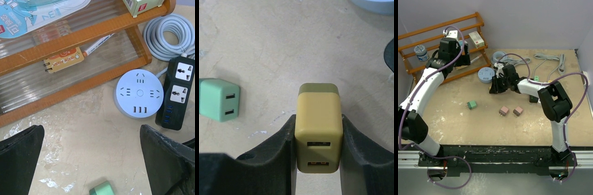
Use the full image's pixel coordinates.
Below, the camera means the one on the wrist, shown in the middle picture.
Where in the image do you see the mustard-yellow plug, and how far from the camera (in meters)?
(318, 126), 0.111 meters

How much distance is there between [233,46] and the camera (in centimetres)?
23.2

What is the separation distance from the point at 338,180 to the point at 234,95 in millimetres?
141

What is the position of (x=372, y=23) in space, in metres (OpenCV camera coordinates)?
(0.057, -0.056, 0.144)

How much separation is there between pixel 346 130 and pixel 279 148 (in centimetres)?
4.0

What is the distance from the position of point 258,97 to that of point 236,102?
1.15 inches

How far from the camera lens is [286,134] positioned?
0.342 feet

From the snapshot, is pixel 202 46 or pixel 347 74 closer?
pixel 347 74

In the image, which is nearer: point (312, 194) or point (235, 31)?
point (312, 194)

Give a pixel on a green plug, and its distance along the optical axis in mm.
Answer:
(216,98), 219 mm

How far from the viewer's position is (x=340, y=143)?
0.11 m

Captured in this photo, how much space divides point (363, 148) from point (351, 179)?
0.70 inches

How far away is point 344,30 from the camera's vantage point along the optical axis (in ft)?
0.52

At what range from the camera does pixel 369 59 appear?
0.15 metres

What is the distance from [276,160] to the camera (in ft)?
0.25

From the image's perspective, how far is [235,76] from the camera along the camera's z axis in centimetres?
23.7

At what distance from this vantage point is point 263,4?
202 millimetres

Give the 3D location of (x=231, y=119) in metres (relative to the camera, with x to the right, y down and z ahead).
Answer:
(-0.073, 0.025, 0.235)

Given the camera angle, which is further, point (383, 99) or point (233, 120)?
point (233, 120)
